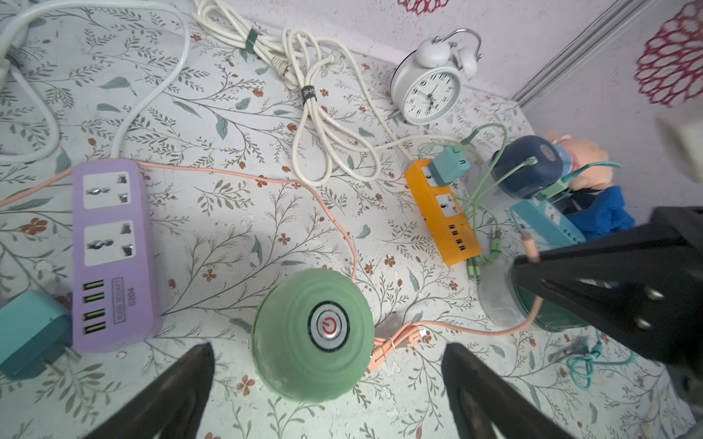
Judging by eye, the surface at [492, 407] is 7 cm from the camera.
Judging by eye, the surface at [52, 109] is 26 cm from the camera.
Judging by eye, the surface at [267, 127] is 34 cm from the camera.
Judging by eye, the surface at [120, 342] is 18 cm from the camera.
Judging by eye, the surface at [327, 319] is 15 cm from the camera.
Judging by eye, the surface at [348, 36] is 52 cm from the camera.
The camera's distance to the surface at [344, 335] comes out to 15 cm.
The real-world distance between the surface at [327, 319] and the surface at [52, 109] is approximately 36 cm.
